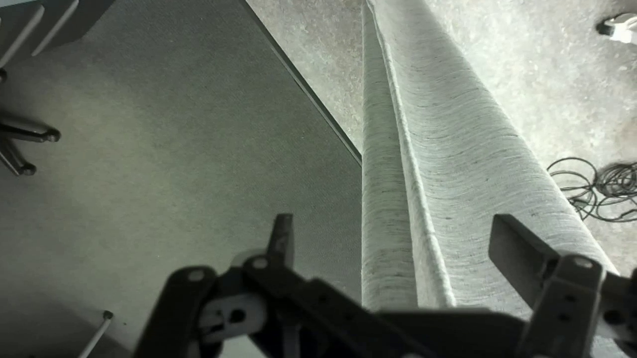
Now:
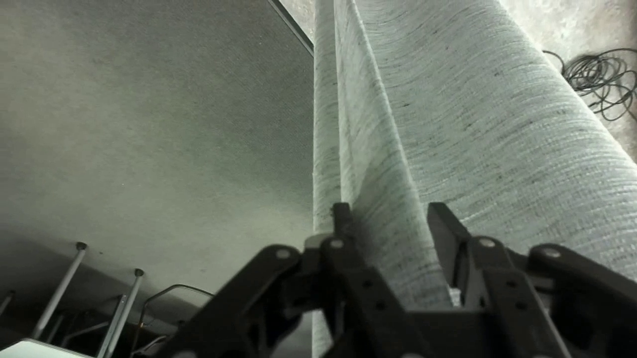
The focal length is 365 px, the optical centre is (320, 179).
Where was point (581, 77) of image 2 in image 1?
[616, 184]
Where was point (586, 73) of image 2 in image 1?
[620, 181]
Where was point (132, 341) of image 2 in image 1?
out of view
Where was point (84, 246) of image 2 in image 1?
[111, 316]
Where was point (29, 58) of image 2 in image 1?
[101, 140]
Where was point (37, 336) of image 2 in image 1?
out of view
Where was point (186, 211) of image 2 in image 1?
hidden
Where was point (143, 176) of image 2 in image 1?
[179, 250]
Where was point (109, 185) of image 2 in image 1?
[145, 257]
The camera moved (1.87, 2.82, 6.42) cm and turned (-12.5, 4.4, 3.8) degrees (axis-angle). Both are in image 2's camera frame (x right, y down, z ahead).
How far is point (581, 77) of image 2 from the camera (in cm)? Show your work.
Same point in image 1: (616, 184)
Lens distortion: small
With the camera's turn undone = (616, 184) rotated by (12.5, -4.4, -3.8) degrees = (576, 87)
Parallax in y = 87 - 77 = 10 px
Pixels from centre = 87 - 179 = -92 px
Depth = (focal length · move down - pixels from centre · move ahead) / parallax = (365 · 2.82 - (-92) · 6.42) / 10 = (1029.3 - (-590.64)) / 10 = 1619.94 / 10 = 162.0 cm
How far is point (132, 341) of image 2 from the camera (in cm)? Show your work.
Same point in image 1: out of view, so can't triangulate
Depth by eye ≈ 341.1 cm
